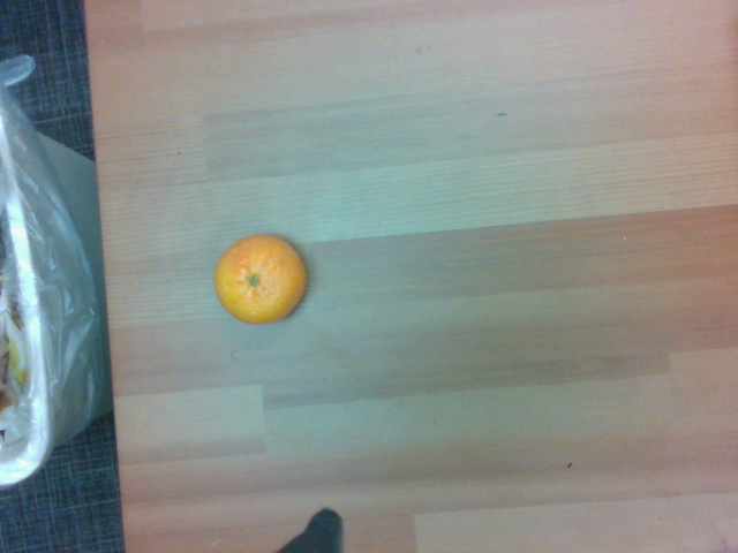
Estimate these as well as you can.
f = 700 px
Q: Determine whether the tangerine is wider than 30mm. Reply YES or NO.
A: YES
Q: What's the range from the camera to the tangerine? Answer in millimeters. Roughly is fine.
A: ~391mm
